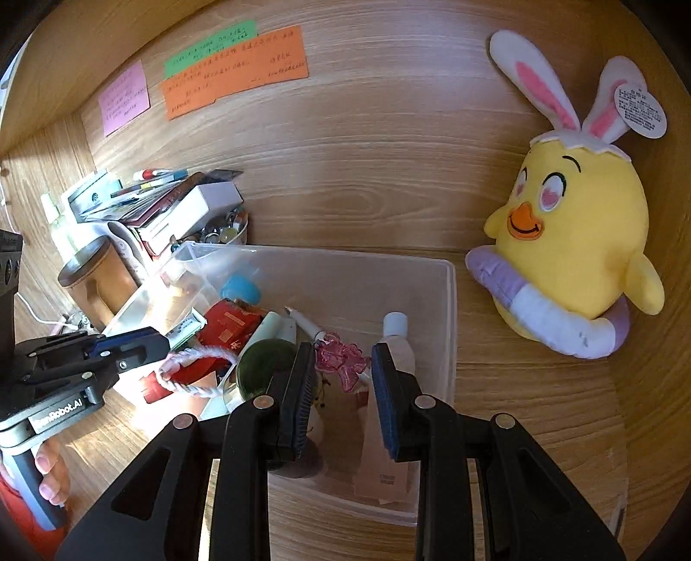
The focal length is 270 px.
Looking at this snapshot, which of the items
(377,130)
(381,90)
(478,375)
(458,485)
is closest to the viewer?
(458,485)

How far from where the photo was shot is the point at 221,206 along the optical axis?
280 mm

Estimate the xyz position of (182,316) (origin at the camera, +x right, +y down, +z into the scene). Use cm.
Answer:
(-17.0, 3.2, 25.0)

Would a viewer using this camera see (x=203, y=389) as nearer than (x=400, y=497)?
No

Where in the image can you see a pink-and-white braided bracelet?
(194, 370)

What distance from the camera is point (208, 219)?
0.283 meters

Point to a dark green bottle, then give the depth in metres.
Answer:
[263, 362], 0.119 metres

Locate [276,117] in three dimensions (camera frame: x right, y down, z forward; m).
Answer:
(-0.070, -0.185, 0.244)

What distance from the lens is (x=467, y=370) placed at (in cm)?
18.9

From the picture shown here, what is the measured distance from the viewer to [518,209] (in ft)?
0.546

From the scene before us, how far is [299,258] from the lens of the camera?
210 millimetres

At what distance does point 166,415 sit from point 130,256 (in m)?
0.202

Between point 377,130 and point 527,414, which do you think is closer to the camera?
point 527,414

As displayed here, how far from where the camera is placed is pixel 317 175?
283mm

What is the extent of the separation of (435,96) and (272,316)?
0.256 metres

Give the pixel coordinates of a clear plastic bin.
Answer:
(449, 311)

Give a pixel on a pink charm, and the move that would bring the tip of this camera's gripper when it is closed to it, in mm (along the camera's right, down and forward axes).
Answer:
[340,358], offset (-1, -1, -2)

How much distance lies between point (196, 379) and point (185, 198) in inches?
7.95

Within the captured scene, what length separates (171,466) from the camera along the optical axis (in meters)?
0.045

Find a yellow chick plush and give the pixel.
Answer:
(569, 241)

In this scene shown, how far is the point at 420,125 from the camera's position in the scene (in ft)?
0.723

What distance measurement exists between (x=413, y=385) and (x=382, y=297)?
13.2 centimetres
